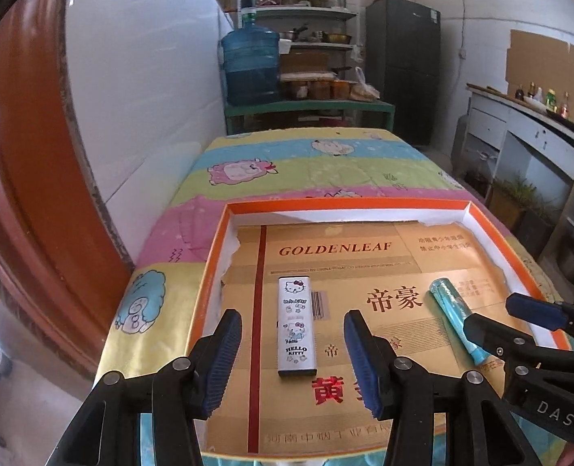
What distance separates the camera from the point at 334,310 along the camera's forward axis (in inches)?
7.15

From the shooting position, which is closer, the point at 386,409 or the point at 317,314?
the point at 386,409

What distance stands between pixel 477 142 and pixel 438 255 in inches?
59.07

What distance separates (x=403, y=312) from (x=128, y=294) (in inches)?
9.90

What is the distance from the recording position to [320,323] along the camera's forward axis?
0.174m

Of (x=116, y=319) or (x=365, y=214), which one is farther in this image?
(x=365, y=214)

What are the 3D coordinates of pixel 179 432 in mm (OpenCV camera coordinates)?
(-28, 49, 44)

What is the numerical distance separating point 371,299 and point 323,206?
0.114 meters

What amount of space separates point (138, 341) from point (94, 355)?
0.372 feet

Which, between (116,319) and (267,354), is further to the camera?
(116,319)

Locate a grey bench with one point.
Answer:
(542, 135)

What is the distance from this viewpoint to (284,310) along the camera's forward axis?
17.1cm

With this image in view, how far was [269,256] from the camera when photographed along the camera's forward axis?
9.29 inches

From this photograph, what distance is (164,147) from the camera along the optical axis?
1.164ft

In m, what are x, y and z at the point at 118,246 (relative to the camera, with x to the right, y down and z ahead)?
(-0.178, 0.011, 0.220)

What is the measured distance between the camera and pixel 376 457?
0.309ft

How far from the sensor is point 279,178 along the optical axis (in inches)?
14.87

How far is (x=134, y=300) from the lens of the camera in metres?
0.198
